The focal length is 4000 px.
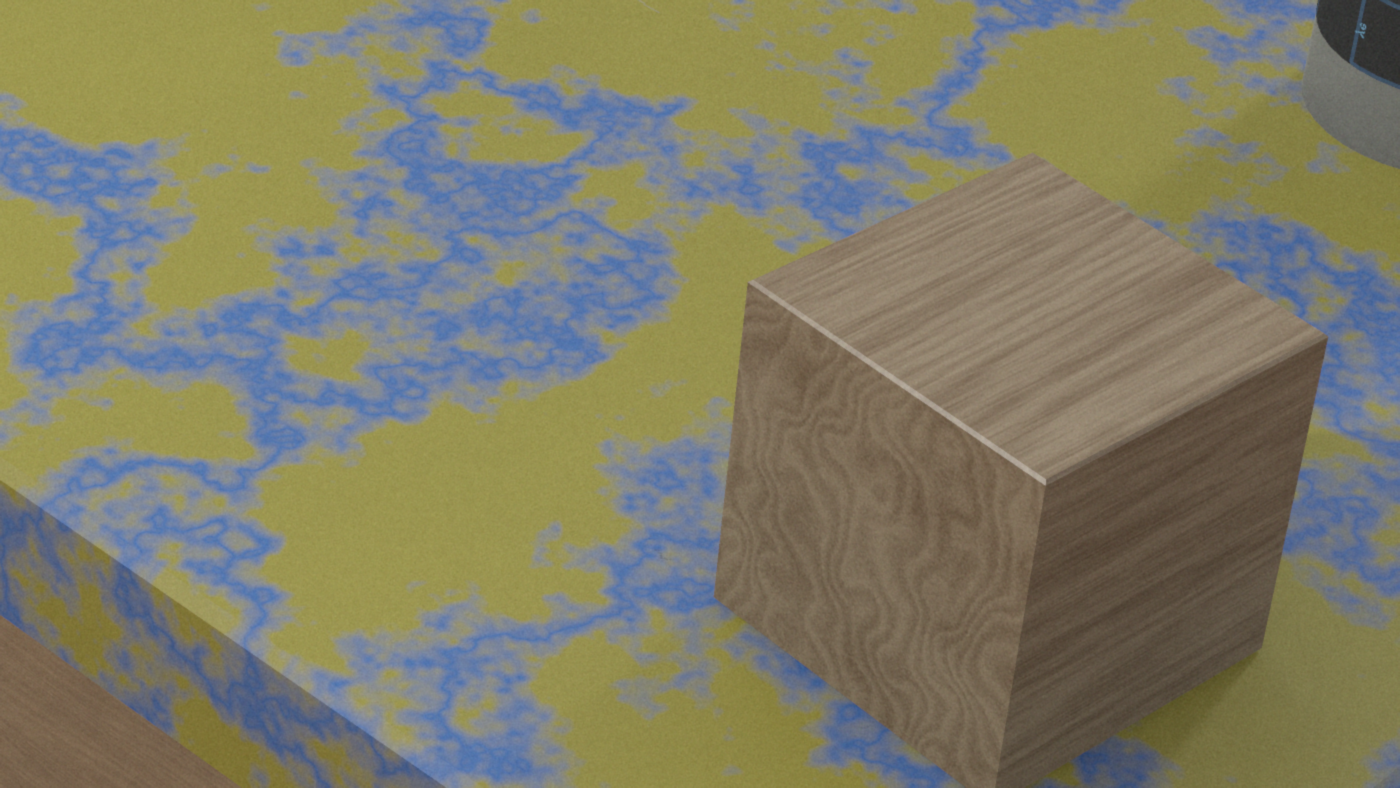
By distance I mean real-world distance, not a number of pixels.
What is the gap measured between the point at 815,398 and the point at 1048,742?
0.186 ft

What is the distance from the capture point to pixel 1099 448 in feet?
1.689

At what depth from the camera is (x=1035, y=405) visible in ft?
1.710

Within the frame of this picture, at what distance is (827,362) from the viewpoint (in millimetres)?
533

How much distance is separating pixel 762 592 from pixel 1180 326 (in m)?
0.071

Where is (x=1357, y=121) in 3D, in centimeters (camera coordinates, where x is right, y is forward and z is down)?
(11.2, 68.2, -4.6)

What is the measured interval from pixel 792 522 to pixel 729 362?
7.2cm

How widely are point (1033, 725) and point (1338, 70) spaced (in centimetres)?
18.7

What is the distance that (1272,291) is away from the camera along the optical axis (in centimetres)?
64.8

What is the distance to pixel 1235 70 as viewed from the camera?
0.704 metres

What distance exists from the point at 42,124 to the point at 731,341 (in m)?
0.123

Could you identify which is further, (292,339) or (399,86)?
(399,86)

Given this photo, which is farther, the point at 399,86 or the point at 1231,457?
the point at 399,86

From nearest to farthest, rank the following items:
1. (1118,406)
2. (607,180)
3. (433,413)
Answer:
1. (1118,406)
2. (433,413)
3. (607,180)

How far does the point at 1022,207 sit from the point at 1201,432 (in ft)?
0.158

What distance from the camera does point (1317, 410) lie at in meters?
0.622

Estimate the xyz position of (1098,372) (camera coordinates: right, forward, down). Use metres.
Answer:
(0.053, 0.529, -0.003)

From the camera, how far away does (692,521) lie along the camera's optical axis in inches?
23.09

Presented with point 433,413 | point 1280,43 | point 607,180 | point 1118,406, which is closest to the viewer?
point 1118,406

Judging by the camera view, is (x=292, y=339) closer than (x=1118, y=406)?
No

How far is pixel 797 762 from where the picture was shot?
54.5 cm

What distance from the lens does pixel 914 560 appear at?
1.752 ft

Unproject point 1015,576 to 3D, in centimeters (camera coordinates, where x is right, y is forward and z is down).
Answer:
(4.1, 51.9, 2.4)
